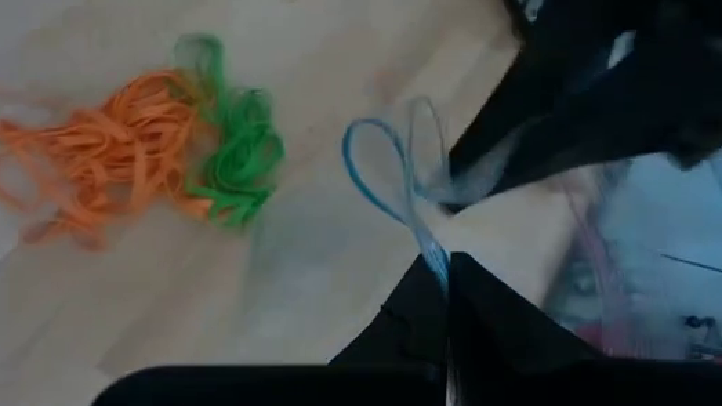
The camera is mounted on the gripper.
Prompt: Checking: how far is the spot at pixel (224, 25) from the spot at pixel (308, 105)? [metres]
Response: 0.092m

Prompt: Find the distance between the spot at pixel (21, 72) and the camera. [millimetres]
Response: 291mm

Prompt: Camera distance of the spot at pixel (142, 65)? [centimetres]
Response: 32.7cm

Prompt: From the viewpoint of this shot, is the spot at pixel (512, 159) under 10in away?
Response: Yep

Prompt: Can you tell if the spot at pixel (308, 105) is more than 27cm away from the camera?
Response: Yep

